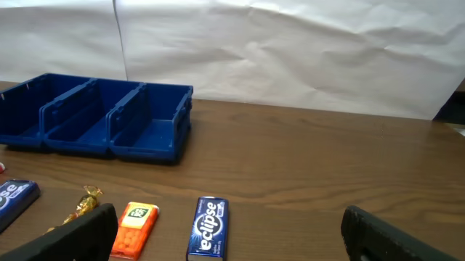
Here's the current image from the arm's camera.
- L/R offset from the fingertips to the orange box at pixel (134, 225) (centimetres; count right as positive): -11.0
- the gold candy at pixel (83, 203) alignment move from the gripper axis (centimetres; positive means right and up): -18.4, -13.9
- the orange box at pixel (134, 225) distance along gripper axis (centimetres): 10.8
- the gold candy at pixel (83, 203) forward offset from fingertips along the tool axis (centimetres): 13.6
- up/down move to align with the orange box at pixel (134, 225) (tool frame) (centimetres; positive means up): -14.2
